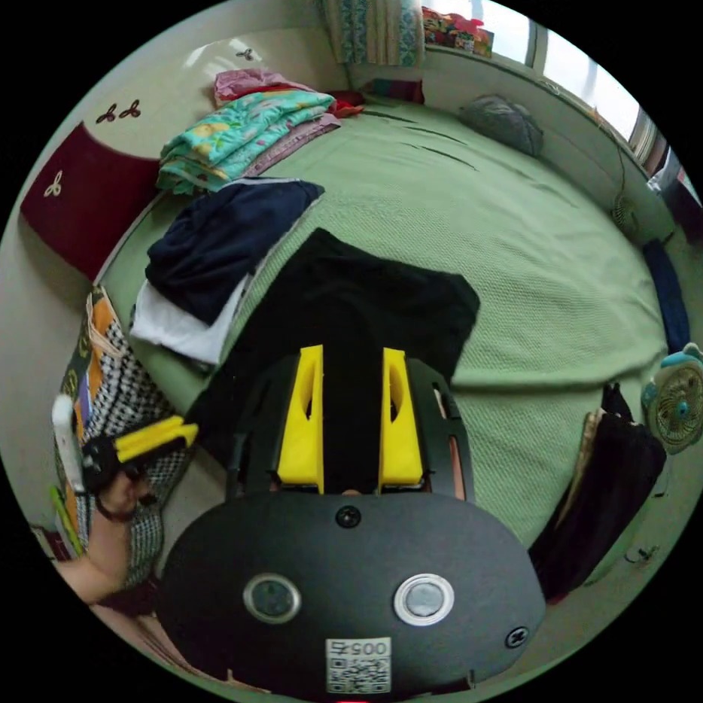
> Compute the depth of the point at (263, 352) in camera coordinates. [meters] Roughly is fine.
It's about 0.28 m away.
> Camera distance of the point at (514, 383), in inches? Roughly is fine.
Roughly 9 in.
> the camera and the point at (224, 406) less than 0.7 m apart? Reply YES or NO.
YES.
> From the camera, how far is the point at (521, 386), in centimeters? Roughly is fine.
Roughly 24 cm from the viewpoint.
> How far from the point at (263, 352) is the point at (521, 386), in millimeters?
It's about 371 mm.
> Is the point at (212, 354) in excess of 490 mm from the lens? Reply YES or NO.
NO.
